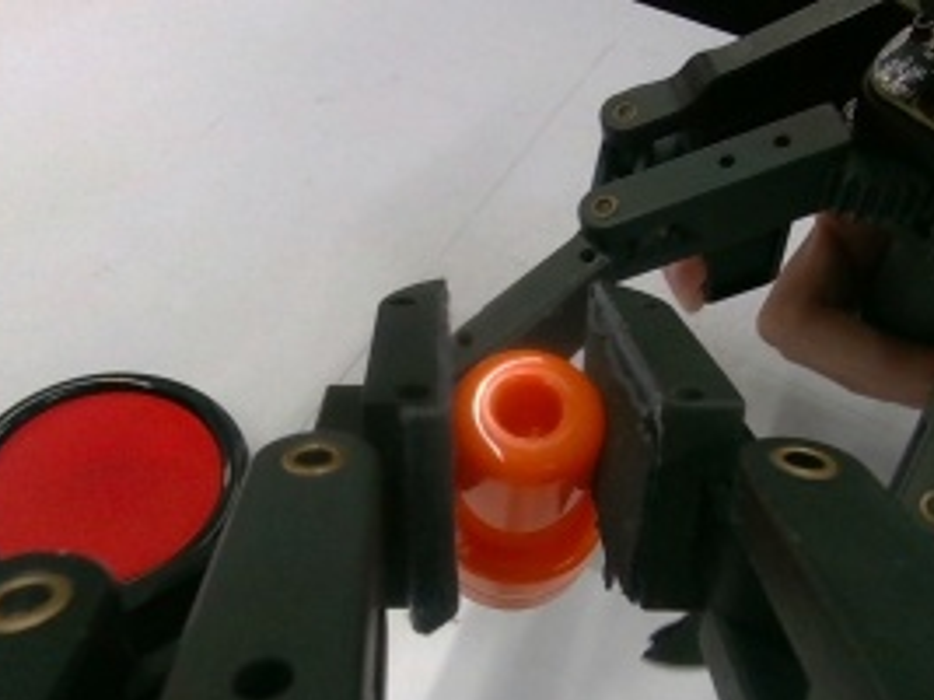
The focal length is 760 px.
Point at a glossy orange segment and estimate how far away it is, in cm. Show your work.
Position in the image: (529, 411)
Edge pixels: (528, 351), (528, 603)
Apparent size = 603 − 351 = 252 px
Actual size ≈ 3.5 cm
Distance from the camera = focal length × actual size ÷ apparent size = 760 × 3.5 ÷ 252 = 10.6 cm
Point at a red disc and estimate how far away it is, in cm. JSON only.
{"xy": [103, 481], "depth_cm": 18.1}
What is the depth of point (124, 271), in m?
0.241
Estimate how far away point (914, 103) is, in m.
0.128
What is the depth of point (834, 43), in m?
0.140
